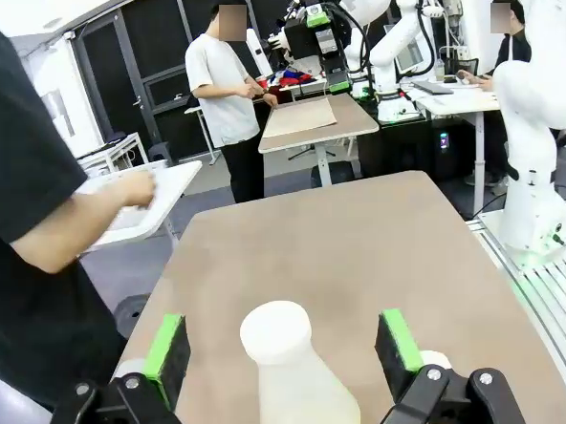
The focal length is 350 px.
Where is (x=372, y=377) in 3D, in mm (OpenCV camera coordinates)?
(103, 190, 357)

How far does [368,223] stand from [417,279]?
186mm

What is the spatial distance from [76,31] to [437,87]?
5057 mm

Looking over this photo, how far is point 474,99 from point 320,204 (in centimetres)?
144.0

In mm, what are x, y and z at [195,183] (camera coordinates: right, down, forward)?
(-1025, -334, 3962)

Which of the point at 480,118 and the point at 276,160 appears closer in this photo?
the point at 480,118

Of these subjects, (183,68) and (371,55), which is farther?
(183,68)

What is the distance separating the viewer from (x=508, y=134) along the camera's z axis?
0.597 meters

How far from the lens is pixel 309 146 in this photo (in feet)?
13.166

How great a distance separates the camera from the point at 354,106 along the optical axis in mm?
2051

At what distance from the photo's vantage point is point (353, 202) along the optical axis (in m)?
0.734

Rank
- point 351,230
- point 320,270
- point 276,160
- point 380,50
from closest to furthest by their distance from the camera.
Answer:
point 320,270, point 351,230, point 380,50, point 276,160

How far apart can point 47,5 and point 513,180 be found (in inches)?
217.07

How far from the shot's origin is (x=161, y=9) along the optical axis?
409.4cm

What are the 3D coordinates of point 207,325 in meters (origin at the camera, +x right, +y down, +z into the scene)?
(-0.115, 0.173, 0.502)

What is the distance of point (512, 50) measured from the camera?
68.17 inches

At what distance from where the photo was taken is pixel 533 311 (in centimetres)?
49.7

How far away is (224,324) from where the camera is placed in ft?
1.636

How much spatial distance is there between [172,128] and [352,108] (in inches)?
143.67

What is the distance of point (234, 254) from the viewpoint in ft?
2.187

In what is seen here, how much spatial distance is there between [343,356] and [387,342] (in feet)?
0.961

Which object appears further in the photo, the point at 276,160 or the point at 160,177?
the point at 276,160

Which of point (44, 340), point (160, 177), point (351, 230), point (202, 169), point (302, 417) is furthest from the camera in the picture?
point (202, 169)
